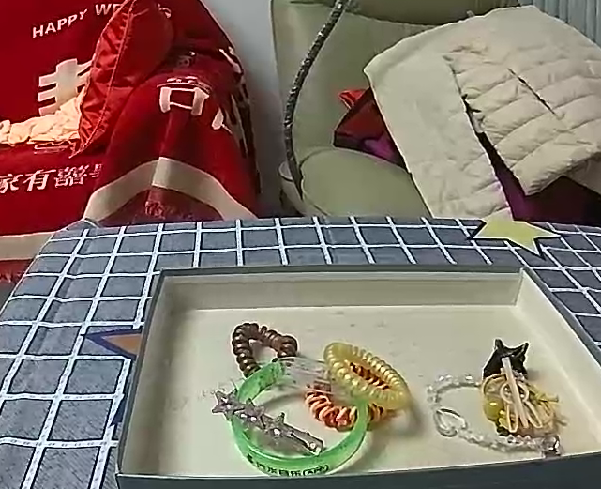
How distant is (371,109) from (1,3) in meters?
1.140

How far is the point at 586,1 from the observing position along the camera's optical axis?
1412 millimetres

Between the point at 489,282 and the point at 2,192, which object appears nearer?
the point at 489,282

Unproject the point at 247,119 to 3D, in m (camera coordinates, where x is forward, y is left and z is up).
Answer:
(1.738, 0.151, 0.382)

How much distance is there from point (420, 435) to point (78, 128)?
1268 mm

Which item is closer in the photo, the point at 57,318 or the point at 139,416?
the point at 139,416

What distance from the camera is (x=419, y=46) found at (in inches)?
39.88

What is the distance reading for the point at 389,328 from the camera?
1.355 feet

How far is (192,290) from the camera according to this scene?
0.424 metres

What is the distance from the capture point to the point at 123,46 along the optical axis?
1132 millimetres

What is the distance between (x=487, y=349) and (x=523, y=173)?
0.479 meters

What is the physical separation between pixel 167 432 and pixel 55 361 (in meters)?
0.113

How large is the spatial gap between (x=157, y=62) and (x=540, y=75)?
0.839 metres

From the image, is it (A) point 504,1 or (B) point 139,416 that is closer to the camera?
(B) point 139,416

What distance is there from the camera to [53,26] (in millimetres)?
1498

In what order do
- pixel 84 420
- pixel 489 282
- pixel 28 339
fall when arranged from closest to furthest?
pixel 84 420, pixel 28 339, pixel 489 282

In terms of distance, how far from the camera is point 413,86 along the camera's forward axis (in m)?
0.953

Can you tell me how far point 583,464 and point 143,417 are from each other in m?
0.237

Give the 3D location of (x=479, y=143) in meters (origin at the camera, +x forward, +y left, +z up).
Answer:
(0.830, -0.268, 0.157)

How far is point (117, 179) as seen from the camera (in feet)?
3.302

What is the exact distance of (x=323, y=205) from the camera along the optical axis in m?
0.896

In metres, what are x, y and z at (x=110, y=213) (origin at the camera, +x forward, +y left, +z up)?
(1.009, 0.339, 0.062)

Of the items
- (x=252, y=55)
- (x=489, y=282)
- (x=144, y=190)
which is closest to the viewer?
(x=489, y=282)
